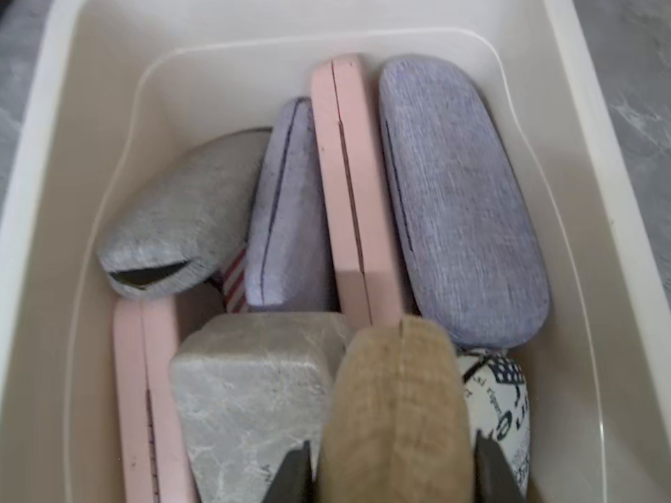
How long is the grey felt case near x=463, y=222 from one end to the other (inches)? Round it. 6
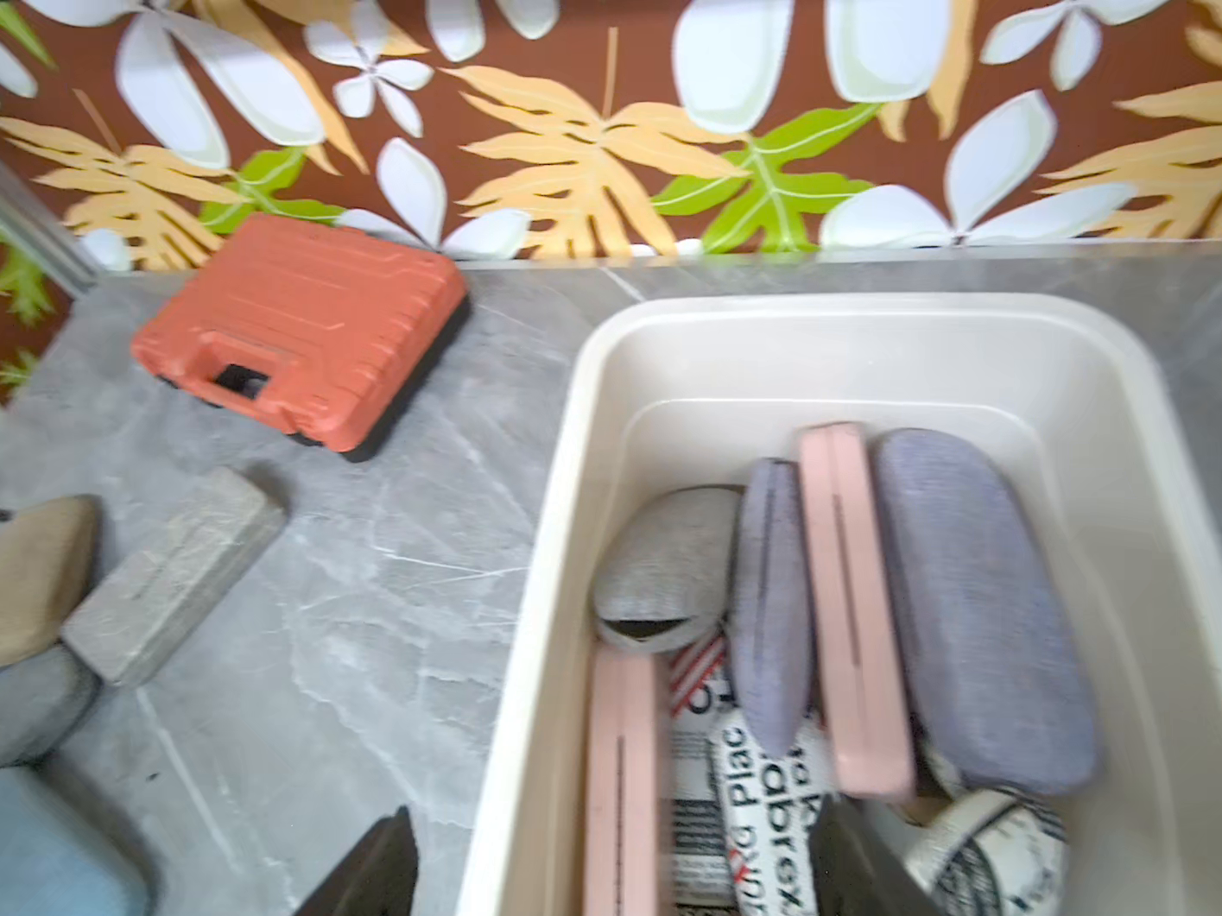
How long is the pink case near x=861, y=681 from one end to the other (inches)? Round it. 6
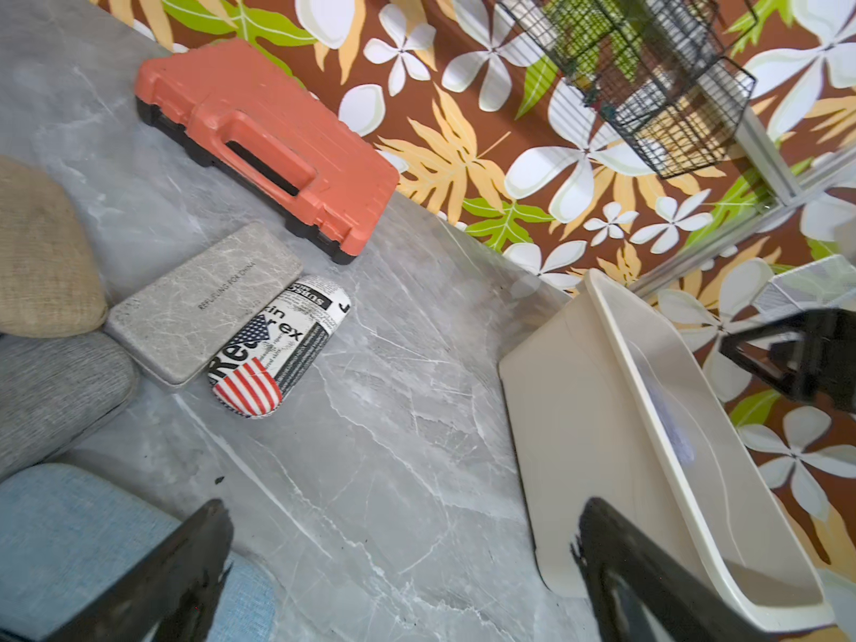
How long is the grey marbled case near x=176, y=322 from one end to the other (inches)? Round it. 6
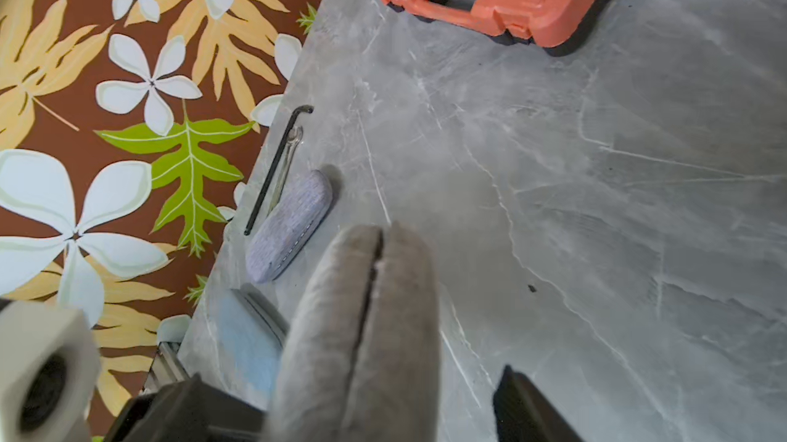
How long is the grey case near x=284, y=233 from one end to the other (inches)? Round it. 6
